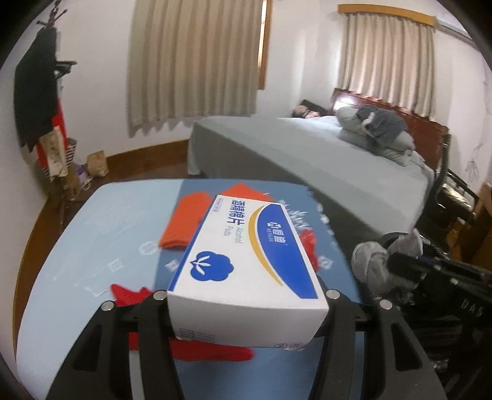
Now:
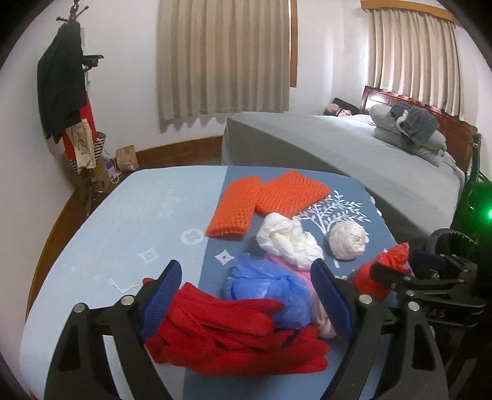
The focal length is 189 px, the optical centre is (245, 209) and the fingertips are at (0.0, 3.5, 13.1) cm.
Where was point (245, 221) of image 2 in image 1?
[189, 234]
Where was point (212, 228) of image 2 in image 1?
[164, 240]
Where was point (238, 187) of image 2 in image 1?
[188, 202]
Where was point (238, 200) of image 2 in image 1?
[187, 214]
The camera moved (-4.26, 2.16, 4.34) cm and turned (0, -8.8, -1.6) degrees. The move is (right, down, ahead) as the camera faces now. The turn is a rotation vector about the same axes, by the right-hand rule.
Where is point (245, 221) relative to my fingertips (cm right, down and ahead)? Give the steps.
In image 1: (189, 234)
Lens distortion: too large to triangulate
Depth ≈ 24.4 cm
Right of the camera = (x - centre x) * depth / focal length = (245 - 245) * 24.4 / 189 = 0.0 cm
Down from the camera = (y - centre y) * depth / focal length = (221 - 209) * 24.4 / 189 = 1.5 cm
From the fingertips = (right, down, depth) - fingertips = (0.0, 1.5, 24.4) - (0.0, 3.5, 13.1) = (0.0, -2.0, 11.3) cm
Between the fingers? no
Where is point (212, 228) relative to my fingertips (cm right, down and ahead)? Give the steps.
In image 1: (164, 240)
Lens distortion: too large to triangulate
Depth ≈ 25.0 cm
Right of the camera = (x - centre x) * depth / focal length = (212 - 245) * 25.0 / 189 = -4.4 cm
Down from the camera = (y - centre y) * depth / focal length = (228 - 209) * 25.0 / 189 = 2.5 cm
From the fingertips = (right, down, depth) - fingertips = (-4.4, 2.5, 25.0) - (0.0, 3.5, 13.1) = (-4.4, -1.0, 11.9) cm
Between the fingers? no
